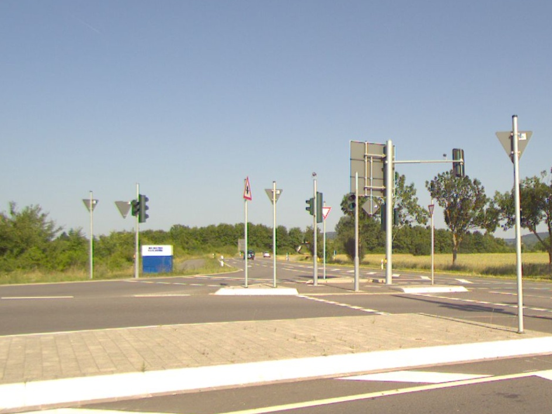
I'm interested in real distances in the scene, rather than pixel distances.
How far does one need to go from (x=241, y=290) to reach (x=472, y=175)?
145 feet

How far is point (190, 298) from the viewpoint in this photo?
1432cm

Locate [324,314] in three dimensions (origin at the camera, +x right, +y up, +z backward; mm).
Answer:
(904, -1900, -10531)

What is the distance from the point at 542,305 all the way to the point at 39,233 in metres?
34.4

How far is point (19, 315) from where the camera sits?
11045mm

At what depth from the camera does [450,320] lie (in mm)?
9191

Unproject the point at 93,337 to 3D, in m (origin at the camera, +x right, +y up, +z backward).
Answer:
(-2.25, -1.59, -7.69)

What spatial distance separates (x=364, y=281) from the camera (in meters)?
22.3

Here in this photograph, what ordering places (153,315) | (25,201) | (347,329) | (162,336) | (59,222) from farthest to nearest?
(25,201) → (59,222) → (153,315) → (347,329) → (162,336)

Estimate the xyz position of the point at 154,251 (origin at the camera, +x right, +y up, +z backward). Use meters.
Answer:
(-5.93, -2.19, -30.34)

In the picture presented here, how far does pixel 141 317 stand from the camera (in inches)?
431

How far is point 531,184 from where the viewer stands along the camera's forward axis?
148 ft

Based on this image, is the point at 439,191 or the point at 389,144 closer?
the point at 389,144

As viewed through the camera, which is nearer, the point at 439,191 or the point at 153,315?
the point at 153,315

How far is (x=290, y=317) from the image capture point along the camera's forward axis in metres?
9.83

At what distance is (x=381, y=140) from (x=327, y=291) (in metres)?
9.95

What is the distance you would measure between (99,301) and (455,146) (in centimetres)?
1866

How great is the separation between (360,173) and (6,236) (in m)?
23.7

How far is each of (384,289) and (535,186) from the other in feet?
103

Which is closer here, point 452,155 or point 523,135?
point 523,135

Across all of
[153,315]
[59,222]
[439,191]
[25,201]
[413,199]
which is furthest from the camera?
[413,199]

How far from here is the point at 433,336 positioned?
7.57m

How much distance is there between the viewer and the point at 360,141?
2512 cm
